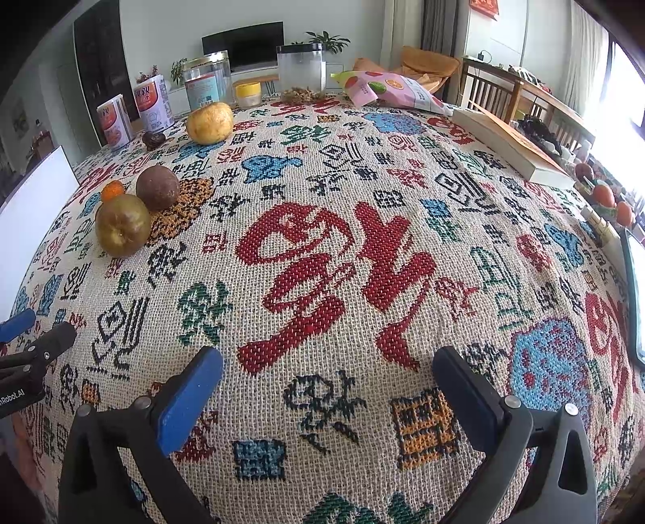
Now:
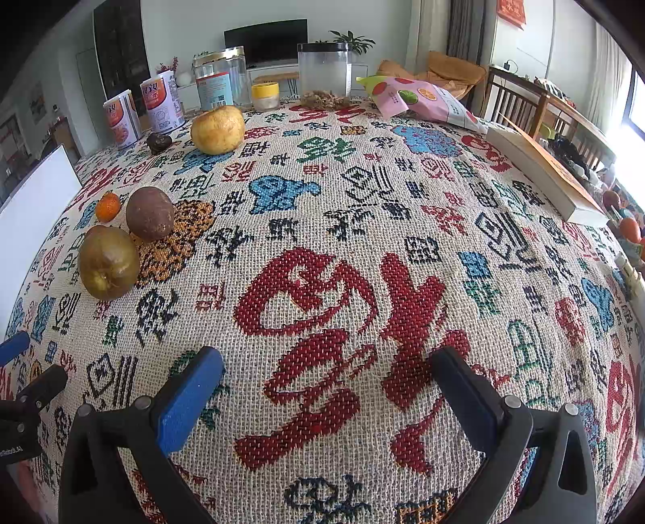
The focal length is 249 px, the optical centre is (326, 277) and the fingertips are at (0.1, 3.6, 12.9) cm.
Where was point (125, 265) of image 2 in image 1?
[140, 223]
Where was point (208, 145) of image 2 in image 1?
[203, 135]
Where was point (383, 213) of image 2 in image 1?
[355, 176]
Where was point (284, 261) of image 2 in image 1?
[275, 212]
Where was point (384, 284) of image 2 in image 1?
[358, 222]
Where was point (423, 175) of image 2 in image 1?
[389, 147]
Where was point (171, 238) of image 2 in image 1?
[177, 206]
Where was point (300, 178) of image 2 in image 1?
[284, 156]
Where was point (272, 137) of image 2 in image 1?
[258, 128]
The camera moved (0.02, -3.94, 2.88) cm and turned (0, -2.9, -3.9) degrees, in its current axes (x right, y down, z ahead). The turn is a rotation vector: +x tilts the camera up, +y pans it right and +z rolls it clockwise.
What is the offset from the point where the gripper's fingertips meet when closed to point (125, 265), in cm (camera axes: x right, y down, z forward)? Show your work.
In image 1: (140, 223)
Lens distortion: too large to triangulate
Depth ≈ 11.5 cm
Right of the camera ≈ -12.3 cm
Down from the camera ≈ -0.7 cm
Offset = (right, down, depth) - fingertips = (-12.3, -0.7, 11.5) - (0.1, 3.6, 12.9) = (-12.4, -4.3, -1.4) cm
Between the fingers? no
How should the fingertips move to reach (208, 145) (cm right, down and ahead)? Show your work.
In image 1: (203, 135)
Lens distortion: too large to triangulate
Depth ≈ 21.6 cm
Right of the camera ≈ -12.5 cm
Down from the camera ≈ -14.0 cm
Offset = (right, down, depth) - fingertips = (-12.5, -14.0, 21.6) - (0.1, 3.6, 12.9) = (-12.6, -17.6, 8.7) cm
Between the fingers? no
